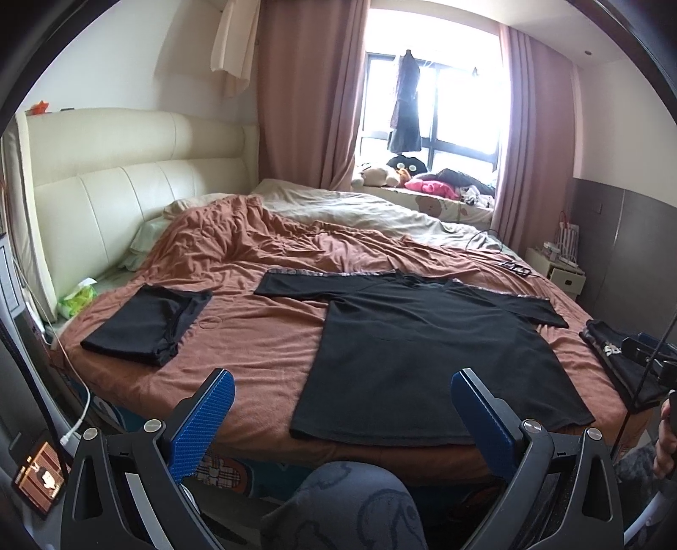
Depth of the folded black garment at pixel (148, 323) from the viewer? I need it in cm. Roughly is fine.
about 47 cm
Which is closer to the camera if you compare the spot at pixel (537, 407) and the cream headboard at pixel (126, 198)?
the spot at pixel (537, 407)
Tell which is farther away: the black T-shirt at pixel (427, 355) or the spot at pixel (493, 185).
the spot at pixel (493, 185)
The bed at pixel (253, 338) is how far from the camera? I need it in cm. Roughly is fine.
about 50 cm
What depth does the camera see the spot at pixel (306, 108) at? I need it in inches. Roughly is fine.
about 54 in
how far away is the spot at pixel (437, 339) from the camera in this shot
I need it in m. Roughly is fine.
about 0.53 m
